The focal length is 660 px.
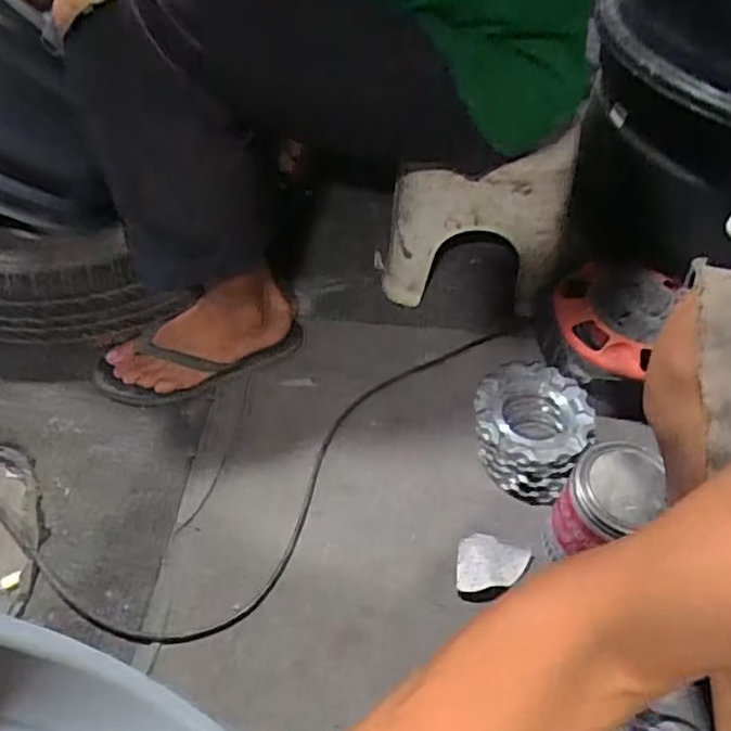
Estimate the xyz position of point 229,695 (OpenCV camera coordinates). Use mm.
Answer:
(-122, 297, 591)

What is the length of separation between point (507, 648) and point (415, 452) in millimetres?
464

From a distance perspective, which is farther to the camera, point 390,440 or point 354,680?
point 390,440

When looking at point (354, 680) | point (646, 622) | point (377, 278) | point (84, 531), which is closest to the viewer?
point (646, 622)

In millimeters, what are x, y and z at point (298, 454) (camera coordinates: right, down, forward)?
(-78, 104, 767)

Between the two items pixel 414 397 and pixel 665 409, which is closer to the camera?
pixel 665 409

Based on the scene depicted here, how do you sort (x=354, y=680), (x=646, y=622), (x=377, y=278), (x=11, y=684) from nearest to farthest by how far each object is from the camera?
(x=646, y=622), (x=11, y=684), (x=354, y=680), (x=377, y=278)

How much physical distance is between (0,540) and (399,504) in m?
0.424

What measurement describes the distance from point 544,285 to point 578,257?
0.174 feet

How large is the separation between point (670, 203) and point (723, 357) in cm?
48.2

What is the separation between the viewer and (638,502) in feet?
1.951

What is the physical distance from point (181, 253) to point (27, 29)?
22.9cm

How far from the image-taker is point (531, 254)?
0.812 m

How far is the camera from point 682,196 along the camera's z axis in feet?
2.627

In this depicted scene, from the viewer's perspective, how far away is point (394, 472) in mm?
755

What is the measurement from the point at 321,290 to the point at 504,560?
0.423 metres

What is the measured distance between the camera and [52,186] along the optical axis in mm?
722

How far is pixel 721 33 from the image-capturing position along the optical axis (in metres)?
0.665

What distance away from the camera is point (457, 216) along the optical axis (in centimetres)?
77.6

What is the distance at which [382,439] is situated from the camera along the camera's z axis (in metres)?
0.780

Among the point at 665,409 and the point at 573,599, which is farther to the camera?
the point at 665,409

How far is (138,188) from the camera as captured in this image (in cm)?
58.3

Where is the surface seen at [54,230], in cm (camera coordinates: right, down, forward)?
(-35.0, -15.2, 74.1)
